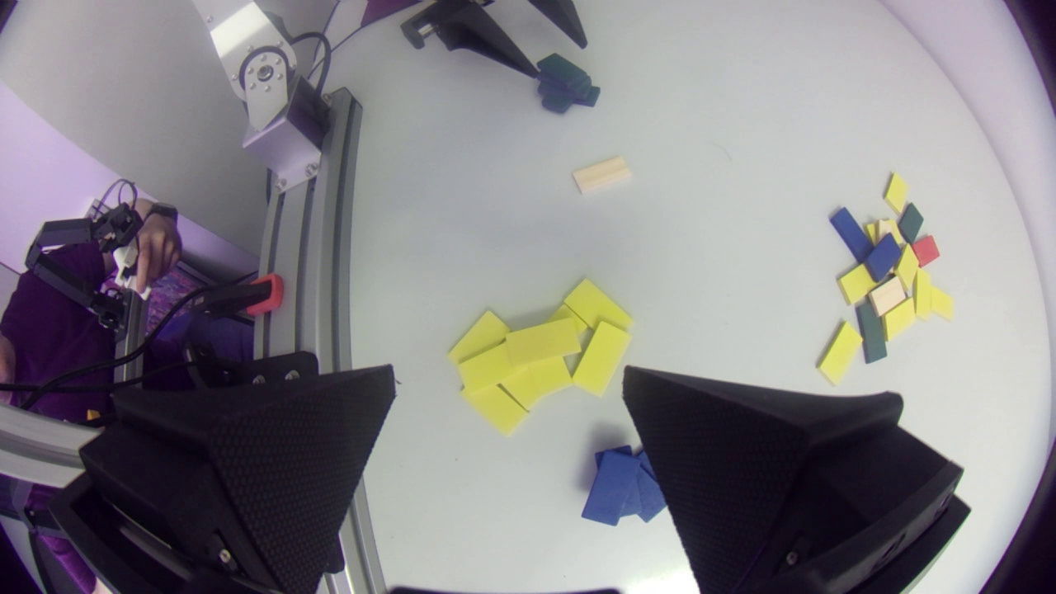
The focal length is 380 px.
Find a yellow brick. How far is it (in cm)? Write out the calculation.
Pixel: (588, 302)
Opposite edges: (574, 289), (617, 327)
Apparent size = √((617 − 574)² + (327 − 289)²) = 57 px
Real size ≈ 3.7 cm
Distance = focal length × real size ÷ apparent size = 380 × 3.7 ÷ 57 = 24.7 cm
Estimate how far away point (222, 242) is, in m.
1.047
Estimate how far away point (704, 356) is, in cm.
21.0
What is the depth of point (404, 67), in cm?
37.7
